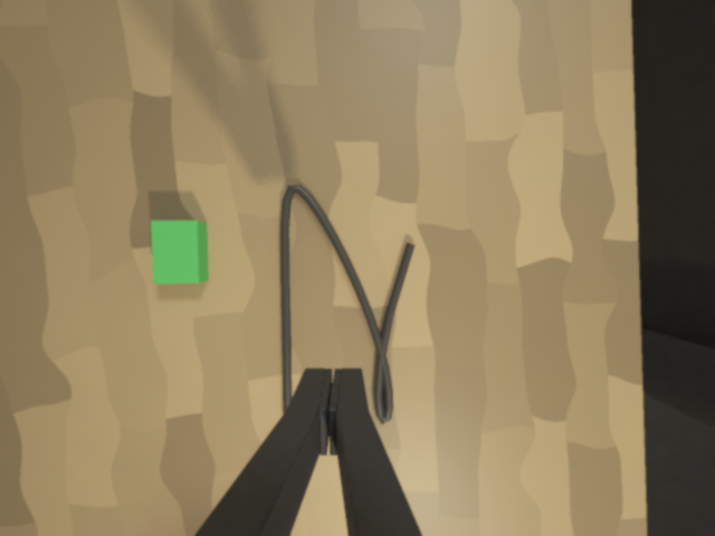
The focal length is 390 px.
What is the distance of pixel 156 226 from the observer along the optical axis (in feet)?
0.71

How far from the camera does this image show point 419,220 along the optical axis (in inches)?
9.58

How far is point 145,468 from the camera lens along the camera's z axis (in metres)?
0.24

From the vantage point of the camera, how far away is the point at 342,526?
0.832 ft

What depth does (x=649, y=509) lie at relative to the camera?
122.4 centimetres

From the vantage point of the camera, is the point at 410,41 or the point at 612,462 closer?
the point at 410,41

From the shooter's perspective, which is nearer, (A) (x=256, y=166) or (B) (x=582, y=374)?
(A) (x=256, y=166)

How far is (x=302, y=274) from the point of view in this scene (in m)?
0.24

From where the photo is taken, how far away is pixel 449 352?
9.85 inches

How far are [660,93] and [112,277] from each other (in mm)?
744

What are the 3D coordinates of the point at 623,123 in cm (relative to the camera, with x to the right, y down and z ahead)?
(17.1, -9.3, 24.7)

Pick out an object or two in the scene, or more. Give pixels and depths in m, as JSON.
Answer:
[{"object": "block", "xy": [180, 251], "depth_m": 0.219}]

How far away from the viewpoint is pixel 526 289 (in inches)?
9.86

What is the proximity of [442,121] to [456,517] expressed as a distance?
26.0cm

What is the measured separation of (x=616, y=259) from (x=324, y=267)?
0.19 m

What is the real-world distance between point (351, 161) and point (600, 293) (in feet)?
0.60

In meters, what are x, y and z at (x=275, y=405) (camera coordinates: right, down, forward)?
(-0.052, 0.088, 0.246)
